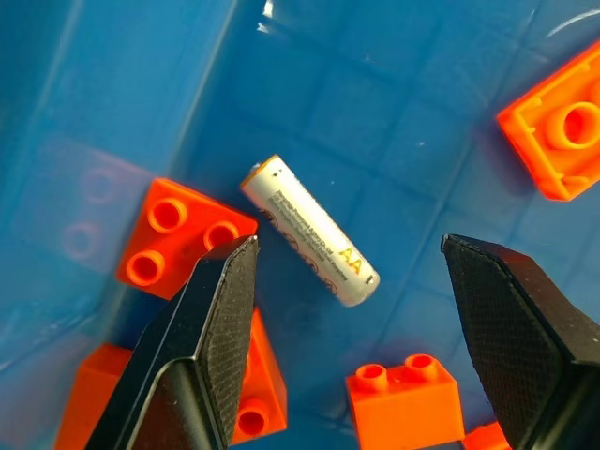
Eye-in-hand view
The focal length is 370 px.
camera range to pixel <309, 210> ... 10.9cm
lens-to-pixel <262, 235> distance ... 12.1cm
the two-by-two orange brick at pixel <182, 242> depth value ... 10.5cm
